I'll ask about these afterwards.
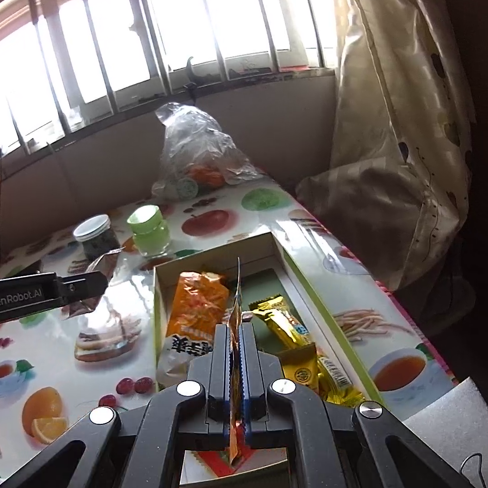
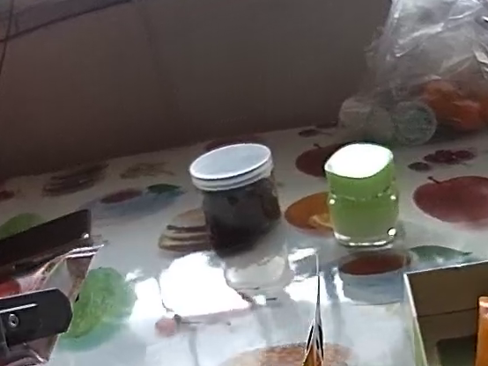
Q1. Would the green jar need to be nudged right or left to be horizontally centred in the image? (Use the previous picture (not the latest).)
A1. right

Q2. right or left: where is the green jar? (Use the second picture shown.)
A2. right

